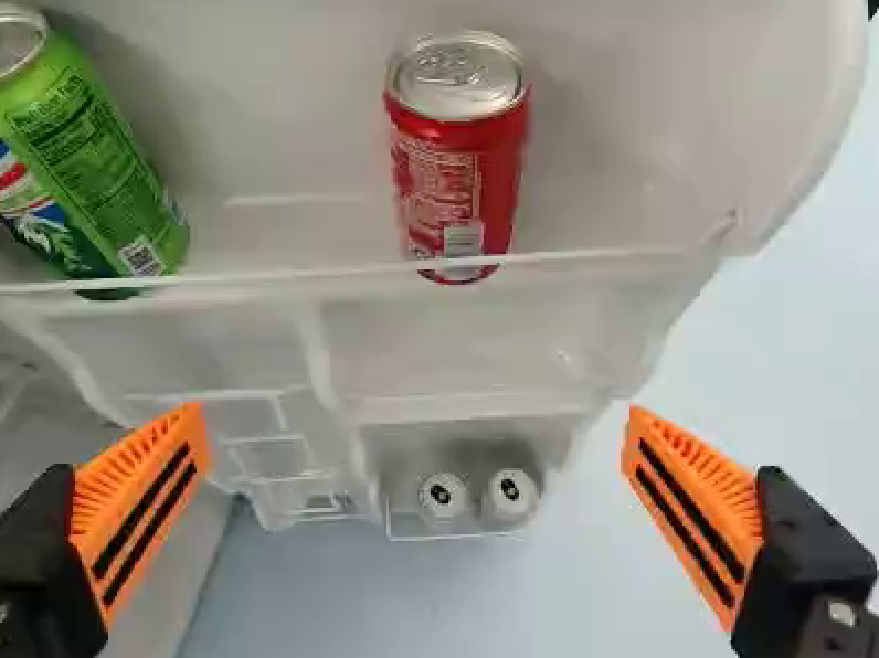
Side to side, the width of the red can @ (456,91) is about 5.0 centimetres.
